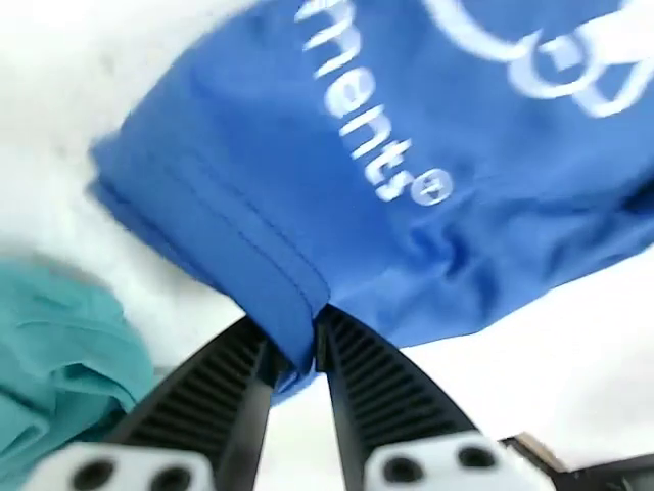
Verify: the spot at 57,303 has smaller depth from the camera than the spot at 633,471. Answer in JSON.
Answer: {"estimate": true}
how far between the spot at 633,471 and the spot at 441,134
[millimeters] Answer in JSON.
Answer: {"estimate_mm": 259}
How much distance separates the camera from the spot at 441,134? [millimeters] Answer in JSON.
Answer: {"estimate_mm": 157}
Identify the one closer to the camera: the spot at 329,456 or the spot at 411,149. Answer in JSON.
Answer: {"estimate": "spot at 411,149"}
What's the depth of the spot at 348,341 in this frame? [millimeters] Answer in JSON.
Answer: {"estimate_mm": 112}
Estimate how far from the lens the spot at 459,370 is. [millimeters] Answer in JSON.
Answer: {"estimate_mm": 233}
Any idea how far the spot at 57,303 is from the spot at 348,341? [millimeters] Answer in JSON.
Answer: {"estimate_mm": 120}
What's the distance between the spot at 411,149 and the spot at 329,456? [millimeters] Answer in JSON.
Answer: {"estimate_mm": 187}
